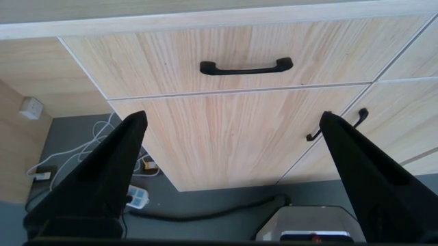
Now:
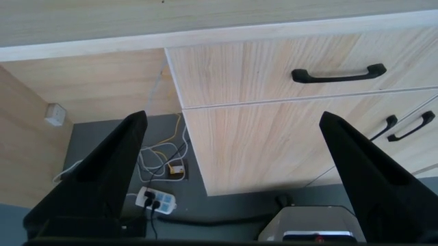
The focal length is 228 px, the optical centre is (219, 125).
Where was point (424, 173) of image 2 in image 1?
hidden
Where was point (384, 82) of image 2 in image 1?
[302, 76]
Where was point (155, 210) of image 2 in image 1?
[127, 204]
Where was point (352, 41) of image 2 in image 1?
[246, 33]
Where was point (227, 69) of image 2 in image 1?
[132, 60]
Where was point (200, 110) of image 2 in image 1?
[125, 101]
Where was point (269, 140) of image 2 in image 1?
[212, 134]
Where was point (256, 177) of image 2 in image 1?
[219, 172]
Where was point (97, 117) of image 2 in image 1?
[75, 112]
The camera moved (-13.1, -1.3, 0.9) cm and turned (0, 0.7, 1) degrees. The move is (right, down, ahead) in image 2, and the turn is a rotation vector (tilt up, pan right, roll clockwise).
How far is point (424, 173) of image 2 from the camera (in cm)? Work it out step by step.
In image 1: hidden, so can't triangulate
Estimated depth ~ 97.5 cm
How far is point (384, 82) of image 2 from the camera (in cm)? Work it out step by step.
In image 1: (302, 76)
Lens distortion: small
With the camera's turn undone = (302, 76) rotated by (0, -0.7, -1) degrees = (298, 75)
Disparity in x = 298 - 384 = -86 px
Pixels from centre = 298 - 219 = 79 px
Depth = (focal length * move right - pixels from centre * move ahead) / disparity = (228 * (-13.1) - 79 * 0.9) / (-86) = (-2986.8 - 71.1) / (-86) = -3057.9 / (-86) = 35.6 cm
